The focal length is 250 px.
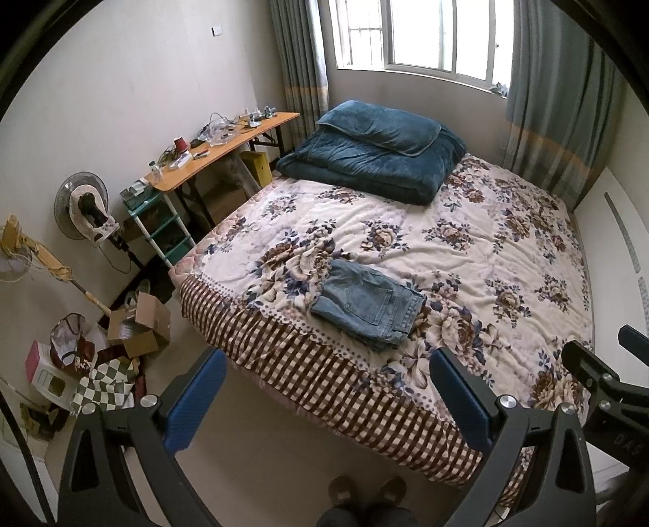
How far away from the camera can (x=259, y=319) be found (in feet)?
2.590

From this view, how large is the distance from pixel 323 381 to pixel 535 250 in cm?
111.8

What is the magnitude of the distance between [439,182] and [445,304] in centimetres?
67.8

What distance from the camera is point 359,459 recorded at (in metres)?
0.874

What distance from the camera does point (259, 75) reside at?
1.699 m

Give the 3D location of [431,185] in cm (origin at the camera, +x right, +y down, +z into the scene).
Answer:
(50.0, -42.0, 105.5)

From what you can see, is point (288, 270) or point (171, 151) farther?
point (171, 151)

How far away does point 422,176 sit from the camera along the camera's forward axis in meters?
1.050

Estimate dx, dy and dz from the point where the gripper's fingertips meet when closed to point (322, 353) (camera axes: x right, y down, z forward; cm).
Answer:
(-1.0, 19.9, 57.1)

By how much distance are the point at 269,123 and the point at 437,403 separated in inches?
75.12

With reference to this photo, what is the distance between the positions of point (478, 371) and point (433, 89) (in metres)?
1.921

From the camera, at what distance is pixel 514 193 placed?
1.126 meters

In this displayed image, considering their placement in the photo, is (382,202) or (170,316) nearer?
(382,202)

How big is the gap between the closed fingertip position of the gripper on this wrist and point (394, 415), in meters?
0.588

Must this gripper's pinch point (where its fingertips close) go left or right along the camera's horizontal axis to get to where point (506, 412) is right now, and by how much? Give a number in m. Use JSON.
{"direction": "right", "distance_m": 0.071}

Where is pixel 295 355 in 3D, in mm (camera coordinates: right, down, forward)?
(-89, 241, 702)

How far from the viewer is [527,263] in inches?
33.16

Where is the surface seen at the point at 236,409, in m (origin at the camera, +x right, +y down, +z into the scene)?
(-0.448, 0.678, 1.056)

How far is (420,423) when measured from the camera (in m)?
0.548

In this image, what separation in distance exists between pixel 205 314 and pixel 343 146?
3.687 ft

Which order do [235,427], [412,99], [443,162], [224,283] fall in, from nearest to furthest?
[224,283] → [235,427] → [443,162] → [412,99]

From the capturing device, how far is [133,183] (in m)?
1.300

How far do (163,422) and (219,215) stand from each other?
1.927 metres

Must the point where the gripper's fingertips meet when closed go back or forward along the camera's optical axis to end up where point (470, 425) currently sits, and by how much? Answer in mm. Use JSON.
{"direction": "back", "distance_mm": 53}

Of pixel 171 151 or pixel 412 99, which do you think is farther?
pixel 412 99

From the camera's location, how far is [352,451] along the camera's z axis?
2.958 ft

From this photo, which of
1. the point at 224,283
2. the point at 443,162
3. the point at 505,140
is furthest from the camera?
the point at 505,140
